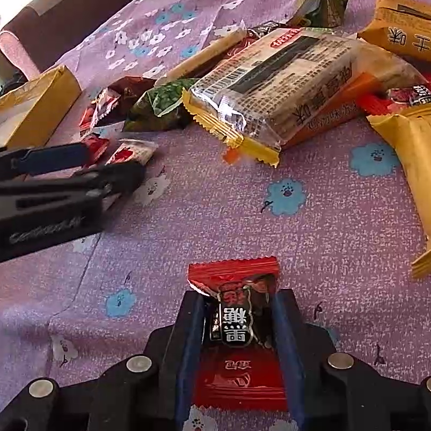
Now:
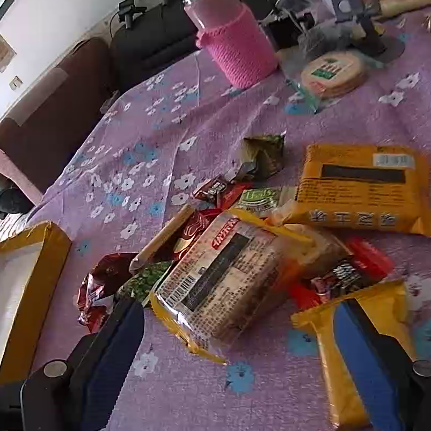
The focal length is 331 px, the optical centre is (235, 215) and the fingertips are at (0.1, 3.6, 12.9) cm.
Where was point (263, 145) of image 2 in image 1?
out of view
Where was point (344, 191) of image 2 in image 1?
[423, 24]
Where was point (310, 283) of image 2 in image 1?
[386, 94]
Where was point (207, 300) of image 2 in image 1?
[263, 85]
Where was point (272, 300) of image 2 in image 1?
[335, 113]
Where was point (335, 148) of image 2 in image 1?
[408, 1]
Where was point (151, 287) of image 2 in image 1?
[181, 91]
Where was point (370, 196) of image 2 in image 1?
out of view
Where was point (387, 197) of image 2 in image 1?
out of view
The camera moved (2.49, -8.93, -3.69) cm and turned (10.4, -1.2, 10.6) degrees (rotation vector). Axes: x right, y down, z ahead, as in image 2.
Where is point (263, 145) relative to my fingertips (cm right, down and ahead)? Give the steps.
Same point in image 1: out of view, so can't triangulate
Depth ~ 28.6 cm
Right of the camera ~ 2.4 cm
Down from the camera ~ -6.2 cm
Offset = (right, down, depth) - fingertips = (2.4, -6.2, 28.6) - (0.1, 3.6, 12.9) = (2.3, -9.8, 15.7) cm
Would closing now pinch that exact spot? no
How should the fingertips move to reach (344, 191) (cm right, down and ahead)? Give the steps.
Same point in image 1: (423, 24)
Lens distortion: too large to triangulate
Depth ~ 20.5 cm
Right of the camera ~ 7.0 cm
Down from the camera ~ -1.5 cm
Offset = (right, down, depth) - fingertips = (7.0, -1.5, 20.5) - (0.1, 3.6, 12.9) = (6.9, -5.1, 7.6) cm
Would closing now pinch that exact spot? no
